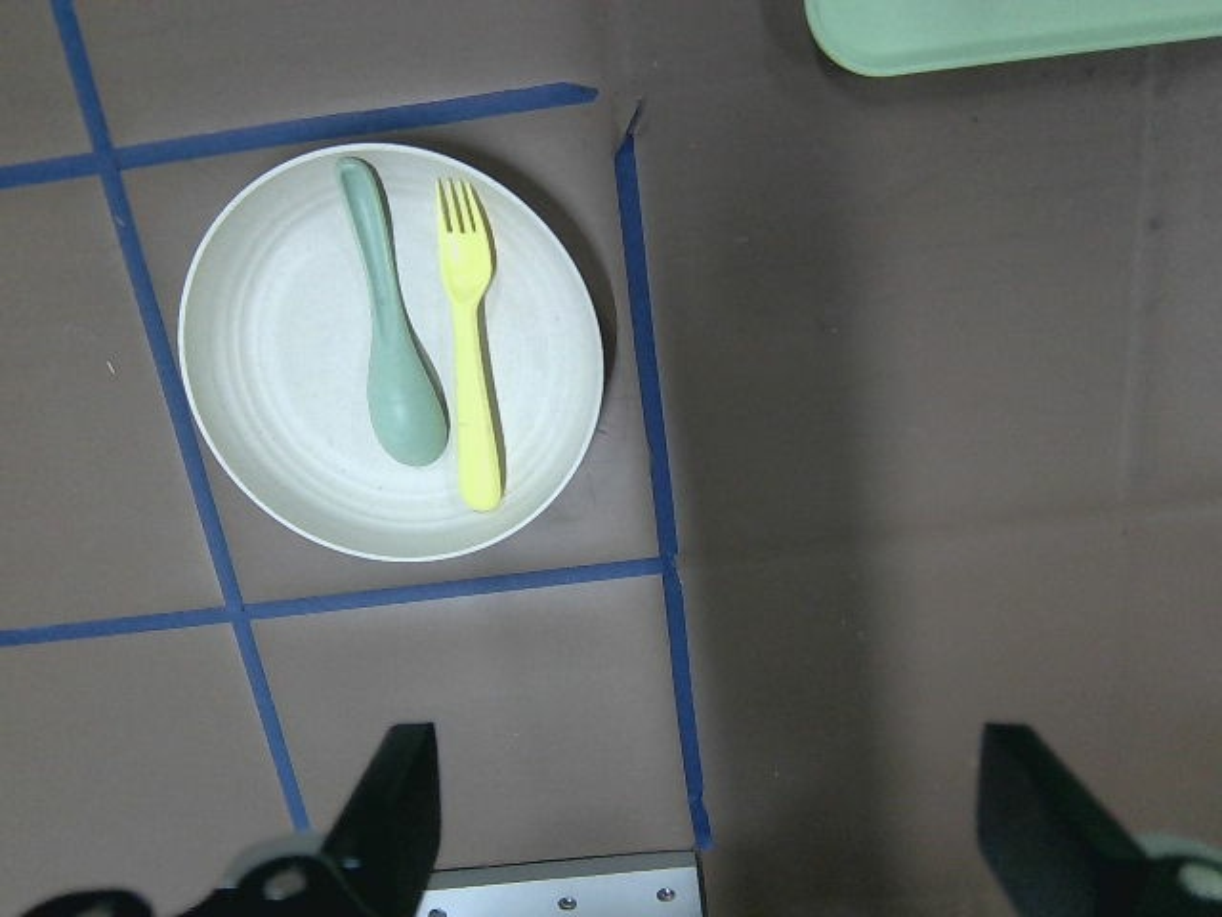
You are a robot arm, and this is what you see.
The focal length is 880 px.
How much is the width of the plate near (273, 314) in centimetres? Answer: 20.3 cm.
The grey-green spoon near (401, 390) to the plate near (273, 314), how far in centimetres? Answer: 7.3 cm.
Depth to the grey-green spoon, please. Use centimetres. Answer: 43.6 cm.
